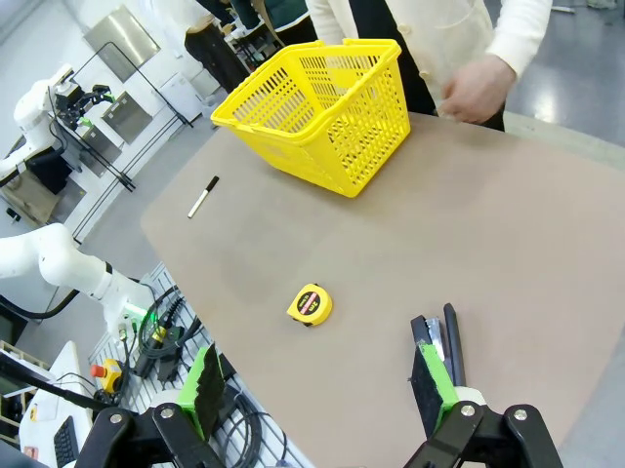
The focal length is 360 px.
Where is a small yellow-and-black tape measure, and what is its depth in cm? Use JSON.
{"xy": [310, 305], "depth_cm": 51.8}
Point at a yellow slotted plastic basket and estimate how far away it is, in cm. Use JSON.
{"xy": [371, 117], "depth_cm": 54.1}
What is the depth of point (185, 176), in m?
1.05
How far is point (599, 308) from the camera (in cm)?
32.1
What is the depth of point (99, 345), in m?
1.05
